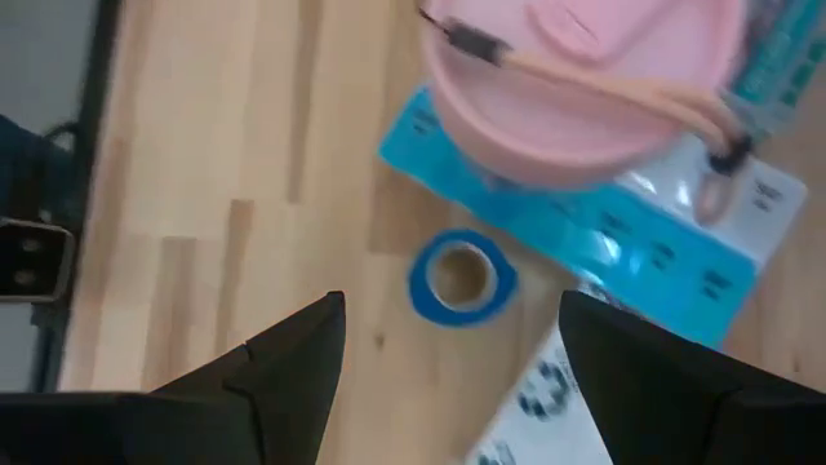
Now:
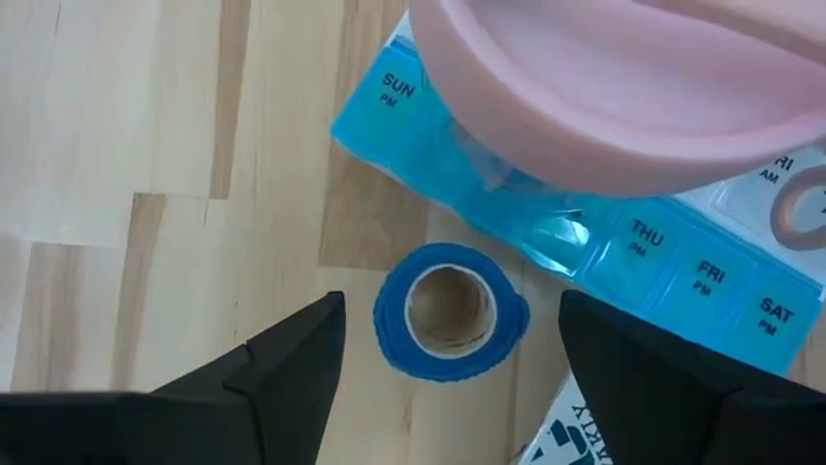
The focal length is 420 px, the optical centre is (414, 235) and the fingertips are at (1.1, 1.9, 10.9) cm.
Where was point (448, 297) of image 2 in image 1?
[462, 268]
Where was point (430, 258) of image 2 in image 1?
[450, 242]
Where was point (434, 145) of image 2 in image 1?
[452, 160]
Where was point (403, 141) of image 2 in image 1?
[431, 158]
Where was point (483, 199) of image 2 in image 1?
[487, 199]
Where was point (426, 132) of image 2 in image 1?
[446, 150]
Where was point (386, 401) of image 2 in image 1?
[417, 349]
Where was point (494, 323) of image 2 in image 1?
[495, 286]
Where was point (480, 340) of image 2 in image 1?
[486, 298]
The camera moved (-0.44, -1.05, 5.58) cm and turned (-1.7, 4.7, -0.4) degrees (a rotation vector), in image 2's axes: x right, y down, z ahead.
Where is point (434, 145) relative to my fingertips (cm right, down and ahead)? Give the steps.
Match in image 1: (452, 160)
Lens distortion: small, but the point shifts too little to triangulate reliably
Depth ≈ 15.5 cm
Right of the camera = (x - centre x) × depth / focal length = (434 - 414) × 15.5 / 420 = 0.7 cm
Down from the camera = (y - centre y) × depth / focal length = (145 - 235) × 15.5 / 420 = -3.3 cm
From the fingertips = (right, down, depth) - fingertips = (0.7, -3.3, 15.5) - (1.1, 1.9, 10.9) = (-0.4, -5.2, 4.6) cm
Would closing now pinch that exact spot? no
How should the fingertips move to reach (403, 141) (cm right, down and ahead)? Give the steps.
Match in image 1: (431, 158)
Lens distortion: small
Corrected for the turn = (431, 158) rotated by (1.7, -4.7, 0.4) degrees = (397, 145)
Shift in x = 397 - 403 = -6 px, too small to triangulate
Depth ≈ 15.5 cm
Right of the camera = (x - centre x) × depth / focal length = (403 - 414) × 15.5 / 420 = -0.4 cm
Down from the camera = (y - centre y) × depth / focal length = (141 - 235) × 15.5 / 420 = -3.5 cm
From the fingertips = (right, down, depth) - fingertips = (-0.4, -3.5, 15.5) - (1.1, 1.9, 10.9) = (-1.5, -5.4, 4.6) cm
Would closing now pinch that exact spot? no
